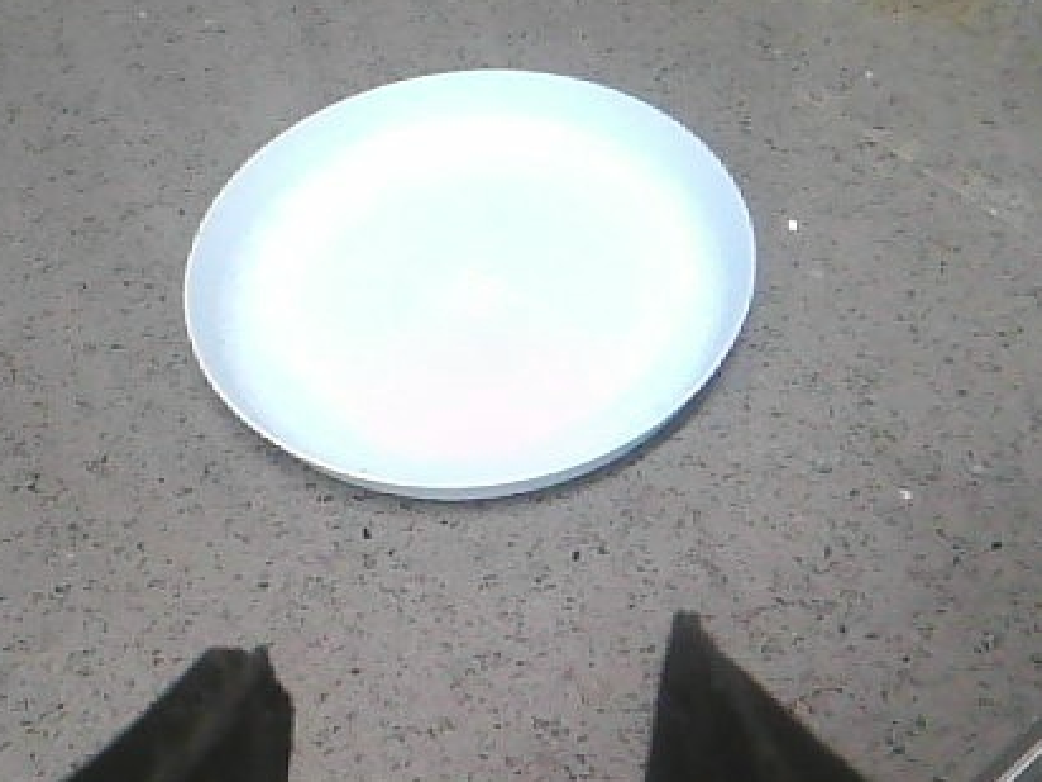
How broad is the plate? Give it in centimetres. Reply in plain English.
I'd estimate 18.0 centimetres.
